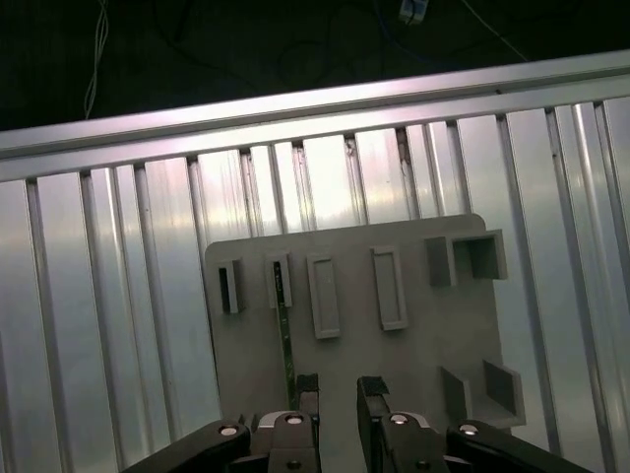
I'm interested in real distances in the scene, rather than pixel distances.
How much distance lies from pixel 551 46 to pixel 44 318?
1406 mm

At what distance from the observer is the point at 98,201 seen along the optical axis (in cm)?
28.7

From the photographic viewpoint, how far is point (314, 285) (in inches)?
10.70

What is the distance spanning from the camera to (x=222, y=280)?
0.854 ft

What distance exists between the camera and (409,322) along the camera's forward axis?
28.2 cm

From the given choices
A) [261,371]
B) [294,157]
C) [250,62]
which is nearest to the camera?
[261,371]

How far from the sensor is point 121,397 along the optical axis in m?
0.281

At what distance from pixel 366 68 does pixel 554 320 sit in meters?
1.003

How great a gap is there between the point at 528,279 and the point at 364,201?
0.452 ft

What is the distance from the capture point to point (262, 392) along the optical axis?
0.908 ft

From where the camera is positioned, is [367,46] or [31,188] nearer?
[31,188]

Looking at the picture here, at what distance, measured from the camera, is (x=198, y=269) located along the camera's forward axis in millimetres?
287

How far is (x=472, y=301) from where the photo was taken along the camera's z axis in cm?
28.5

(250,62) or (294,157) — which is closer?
(294,157)

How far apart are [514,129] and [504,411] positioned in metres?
0.206

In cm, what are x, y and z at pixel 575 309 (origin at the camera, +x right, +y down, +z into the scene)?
(20.0, 5.2, 29.4)

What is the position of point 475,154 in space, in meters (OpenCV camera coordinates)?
(0.125, -0.068, 0.298)

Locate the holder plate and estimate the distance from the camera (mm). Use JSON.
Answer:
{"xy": [354, 236], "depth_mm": 282}

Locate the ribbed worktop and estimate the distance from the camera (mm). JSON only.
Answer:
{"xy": [98, 325], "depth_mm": 283}
